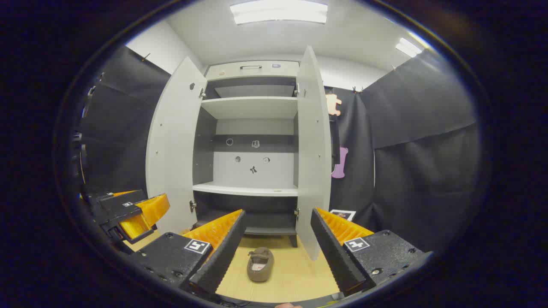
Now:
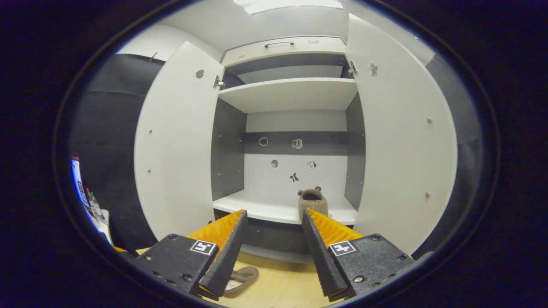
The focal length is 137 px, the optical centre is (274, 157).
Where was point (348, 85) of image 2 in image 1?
[293, 102]
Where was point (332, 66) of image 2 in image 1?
[286, 85]
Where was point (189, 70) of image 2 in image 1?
[186, 83]
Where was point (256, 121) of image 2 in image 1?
[224, 126]
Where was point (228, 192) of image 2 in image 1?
[203, 181]
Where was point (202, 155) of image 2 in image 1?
[188, 148]
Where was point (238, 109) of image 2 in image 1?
[212, 115]
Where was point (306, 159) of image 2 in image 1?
[262, 155]
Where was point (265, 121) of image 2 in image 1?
[231, 126]
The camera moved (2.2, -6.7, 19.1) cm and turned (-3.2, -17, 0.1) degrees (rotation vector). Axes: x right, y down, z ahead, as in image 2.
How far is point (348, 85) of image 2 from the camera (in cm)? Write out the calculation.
Same point in image 1: (293, 102)
Lens distortion: too large to triangulate
Estimated depth: about 32.3 cm
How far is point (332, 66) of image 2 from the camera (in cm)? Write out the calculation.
Same point in image 1: (286, 85)
Lens distortion: too large to triangulate
Estimated depth: about 39.1 cm
